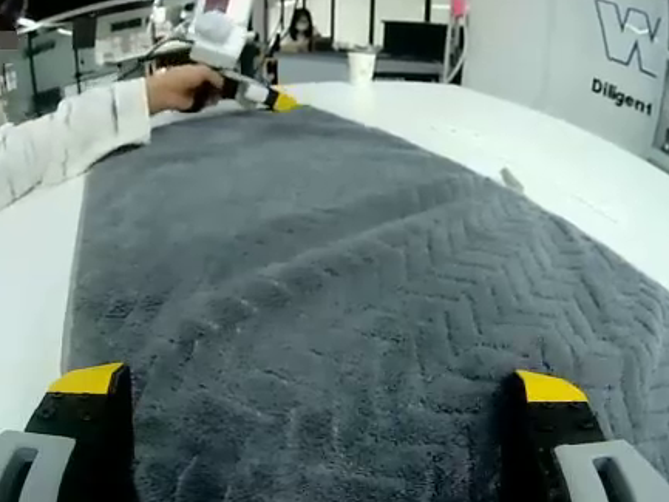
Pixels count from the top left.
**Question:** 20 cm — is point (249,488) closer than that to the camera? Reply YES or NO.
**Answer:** YES

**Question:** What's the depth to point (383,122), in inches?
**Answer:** around 17.2 in

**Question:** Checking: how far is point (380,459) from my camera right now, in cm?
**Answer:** around 9.3 cm

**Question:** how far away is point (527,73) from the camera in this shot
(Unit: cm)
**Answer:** around 197.6 cm

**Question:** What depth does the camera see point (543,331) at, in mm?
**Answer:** around 136 mm

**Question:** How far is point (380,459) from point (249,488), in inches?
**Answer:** around 1.7 in

